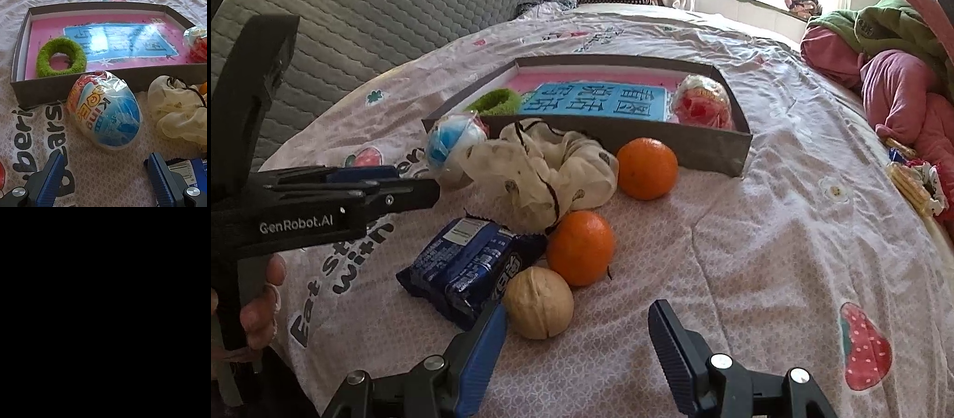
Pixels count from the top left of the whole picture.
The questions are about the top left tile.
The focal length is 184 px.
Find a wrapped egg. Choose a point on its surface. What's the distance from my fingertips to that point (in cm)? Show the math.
Where the fingertips would meet: pixel (107, 156), depth: about 13.1 cm
Wrapped egg: pixel (105, 109), depth: about 12.6 cm
Ahead = object depth - fingertip depth = 12.6 - 13.1 = -0.5 cm
Right of the fingertips: about -0.2 cm
Down from the fingertips: about -3.4 cm
Straight-line distance = sqrt(ahead^2 + right^2 + down^2) = sqrt((-0.5)^2 + (-0.2)^2 + (-3.4)^2) = 3.4 cm
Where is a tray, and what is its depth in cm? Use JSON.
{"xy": [143, 78], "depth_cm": 19.8}
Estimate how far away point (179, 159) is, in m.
0.145
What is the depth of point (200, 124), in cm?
11.5
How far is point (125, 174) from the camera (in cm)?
14.8
